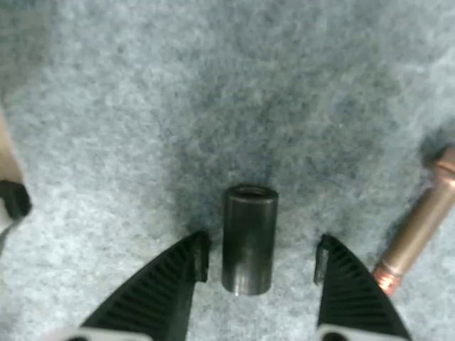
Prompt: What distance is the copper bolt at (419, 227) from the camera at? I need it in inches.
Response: 4.7 in

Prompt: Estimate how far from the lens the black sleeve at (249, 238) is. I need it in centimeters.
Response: 11.6 cm

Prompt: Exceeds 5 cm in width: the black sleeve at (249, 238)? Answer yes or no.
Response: No

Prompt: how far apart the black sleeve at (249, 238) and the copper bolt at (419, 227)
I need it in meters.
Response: 0.064 m

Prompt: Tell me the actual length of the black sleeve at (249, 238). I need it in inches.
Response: 1.7 in

